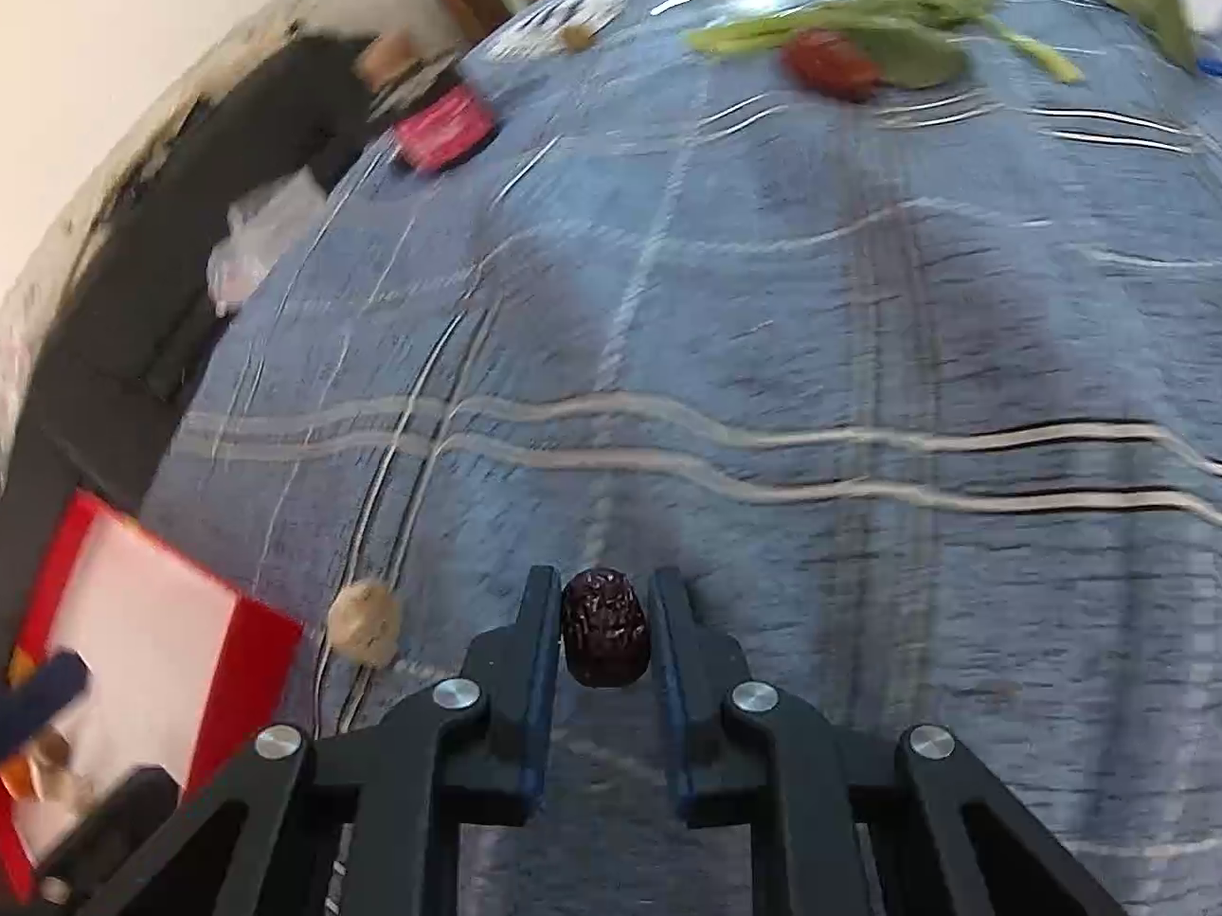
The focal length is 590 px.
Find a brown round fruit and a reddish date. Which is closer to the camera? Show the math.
Brown round fruit: pixel (603, 625), depth ≈ 11.3 cm
Reddish date: pixel (824, 61), depth ≈ 18.4 cm
Depths: 11.3 < 18.4
Closer to the camera: brown round fruit
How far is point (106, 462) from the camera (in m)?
0.748
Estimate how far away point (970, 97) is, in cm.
16.1
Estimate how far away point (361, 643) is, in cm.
14.5
